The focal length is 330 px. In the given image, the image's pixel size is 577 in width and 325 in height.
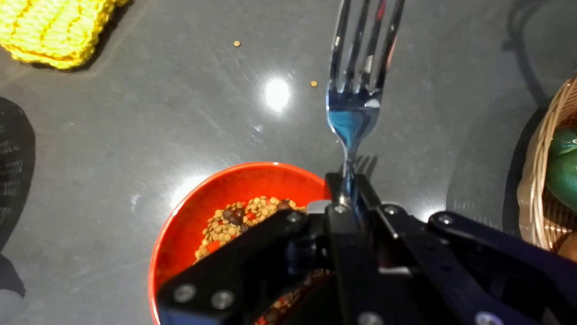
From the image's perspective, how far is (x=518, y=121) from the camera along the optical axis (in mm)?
303

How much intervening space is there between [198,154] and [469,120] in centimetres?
24.2

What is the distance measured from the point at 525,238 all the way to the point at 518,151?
0.285 ft

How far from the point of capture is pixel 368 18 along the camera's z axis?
0.135m

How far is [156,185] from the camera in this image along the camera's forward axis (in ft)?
0.875

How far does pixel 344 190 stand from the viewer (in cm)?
14.7

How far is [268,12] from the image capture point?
12.27 inches

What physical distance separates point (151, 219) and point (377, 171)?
189 millimetres

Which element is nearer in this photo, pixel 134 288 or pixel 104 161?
pixel 134 288

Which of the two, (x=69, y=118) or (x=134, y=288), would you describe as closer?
(x=134, y=288)

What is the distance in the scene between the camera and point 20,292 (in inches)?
9.54

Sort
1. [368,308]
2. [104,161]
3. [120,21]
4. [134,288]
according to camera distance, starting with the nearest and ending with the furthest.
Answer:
[368,308] < [134,288] < [104,161] < [120,21]

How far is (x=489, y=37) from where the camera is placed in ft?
1.057

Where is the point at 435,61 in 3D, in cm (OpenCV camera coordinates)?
(13.8, -9.5, 31.2)

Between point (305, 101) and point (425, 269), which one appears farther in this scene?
point (305, 101)

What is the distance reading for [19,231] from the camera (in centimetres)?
25.2

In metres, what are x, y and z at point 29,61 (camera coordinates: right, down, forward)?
(-0.213, -0.083, 0.272)

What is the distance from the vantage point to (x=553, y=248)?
0.878 ft

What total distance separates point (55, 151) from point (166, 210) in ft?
0.338

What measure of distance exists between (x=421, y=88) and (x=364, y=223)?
0.212m

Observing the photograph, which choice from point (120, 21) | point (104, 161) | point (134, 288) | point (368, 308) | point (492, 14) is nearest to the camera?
point (368, 308)

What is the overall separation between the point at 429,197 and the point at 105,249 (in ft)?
0.865

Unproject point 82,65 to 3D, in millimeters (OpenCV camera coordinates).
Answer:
(-178, -84, 286)
